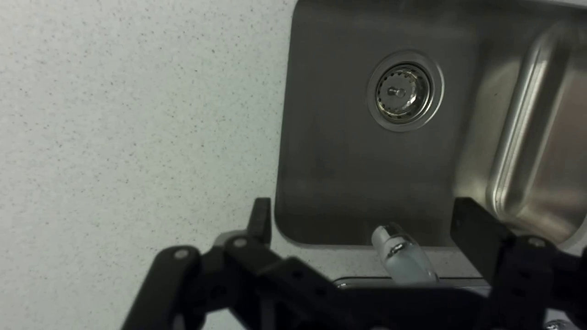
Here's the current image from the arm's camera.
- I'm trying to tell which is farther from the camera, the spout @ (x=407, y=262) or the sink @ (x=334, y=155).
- The sink
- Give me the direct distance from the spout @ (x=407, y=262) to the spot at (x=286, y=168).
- 11.5 inches
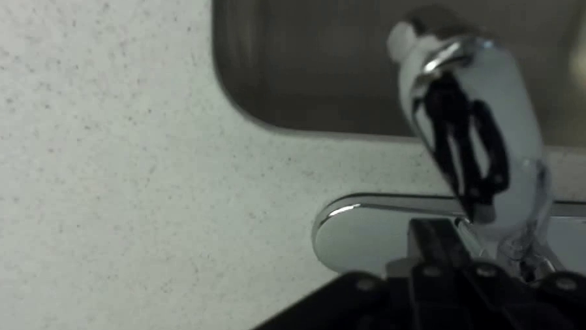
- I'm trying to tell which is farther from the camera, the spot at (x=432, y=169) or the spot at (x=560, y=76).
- The spot at (x=560, y=76)
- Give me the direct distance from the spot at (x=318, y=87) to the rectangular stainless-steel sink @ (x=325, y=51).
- 1.1 inches
